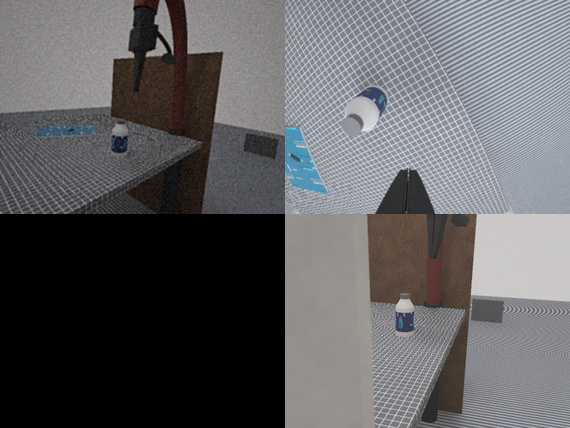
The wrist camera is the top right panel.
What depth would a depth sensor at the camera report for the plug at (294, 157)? 392 mm
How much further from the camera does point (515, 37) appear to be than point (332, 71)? 546 mm
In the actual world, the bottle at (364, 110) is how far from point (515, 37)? 957 mm
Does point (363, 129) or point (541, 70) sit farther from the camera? point (541, 70)
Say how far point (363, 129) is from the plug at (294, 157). 345 mm
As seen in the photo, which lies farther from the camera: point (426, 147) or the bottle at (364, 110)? point (426, 147)
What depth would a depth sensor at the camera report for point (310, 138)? 384 mm
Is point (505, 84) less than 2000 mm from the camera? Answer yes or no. yes
